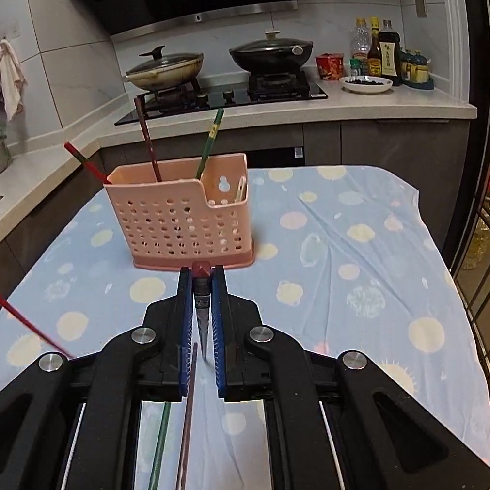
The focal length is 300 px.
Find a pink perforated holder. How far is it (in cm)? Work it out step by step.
Position in the image: (182, 212)
Edges: (118, 220), (248, 209)
Size in pixels = sqrt((248 - 118)^2 + (220 - 209)^2) = 130 px
Actual size ≈ 18.0 cm
Distance from the camera = focal length * actual size / size in pixels = 300 * 18.0 / 130 = 41.5 cm
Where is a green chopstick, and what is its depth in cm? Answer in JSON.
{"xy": [160, 449], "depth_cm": 21.2}
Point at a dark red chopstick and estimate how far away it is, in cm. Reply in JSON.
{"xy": [201, 294], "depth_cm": 11.5}
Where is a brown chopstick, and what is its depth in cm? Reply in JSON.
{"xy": [187, 434], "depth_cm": 22.5}
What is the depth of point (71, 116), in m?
1.053
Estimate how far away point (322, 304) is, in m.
0.331
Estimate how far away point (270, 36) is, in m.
0.950
